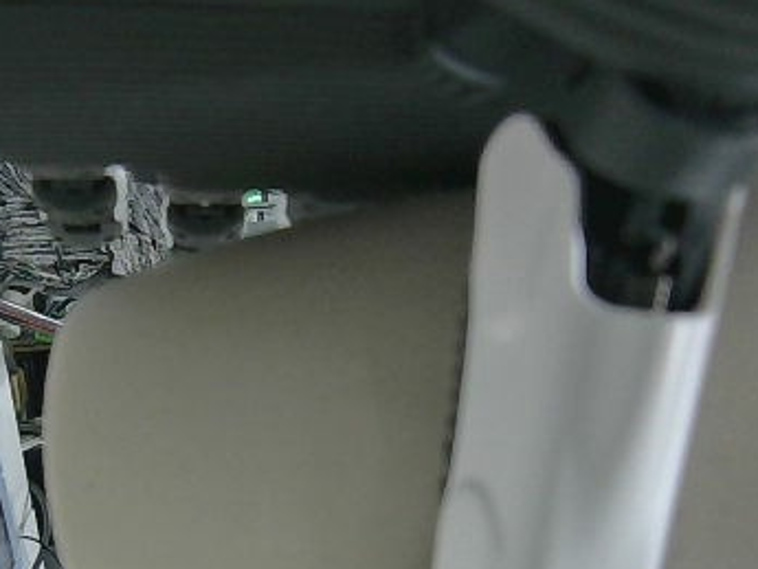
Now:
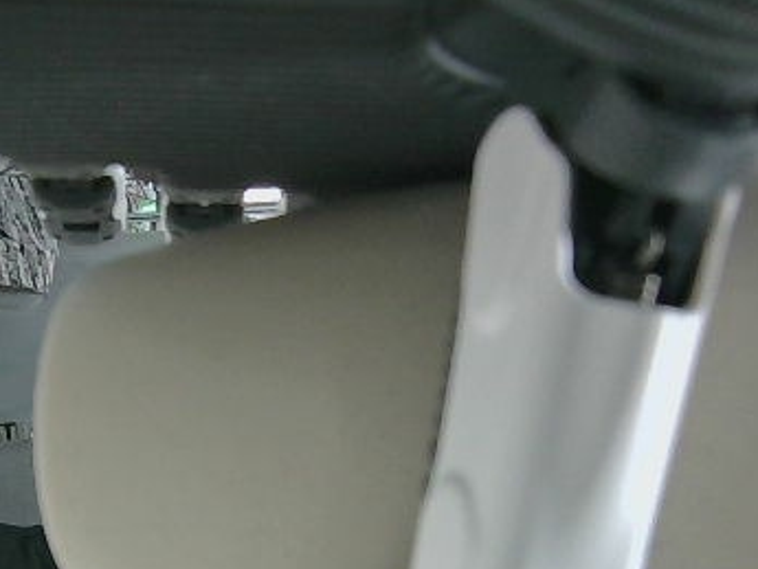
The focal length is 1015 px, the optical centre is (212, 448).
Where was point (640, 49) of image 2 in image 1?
on the gripper
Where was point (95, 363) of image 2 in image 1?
moved
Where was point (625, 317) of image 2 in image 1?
moved
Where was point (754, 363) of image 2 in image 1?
moved
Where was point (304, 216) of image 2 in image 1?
on the gripper
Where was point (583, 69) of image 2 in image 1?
on the gripper
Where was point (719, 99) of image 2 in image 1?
on the gripper
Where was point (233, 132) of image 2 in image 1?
on the gripper
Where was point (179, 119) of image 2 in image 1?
on the gripper
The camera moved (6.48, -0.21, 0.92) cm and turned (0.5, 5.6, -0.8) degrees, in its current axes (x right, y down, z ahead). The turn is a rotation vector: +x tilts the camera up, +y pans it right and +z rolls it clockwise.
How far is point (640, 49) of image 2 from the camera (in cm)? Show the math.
Same point in image 1: it moves with the camera, so can't triangulate
Estimated depth ≈ 6.4 cm
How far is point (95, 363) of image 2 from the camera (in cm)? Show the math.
Same point in image 1: it moved, so can't triangulate
Estimated depth ≈ 11.4 cm
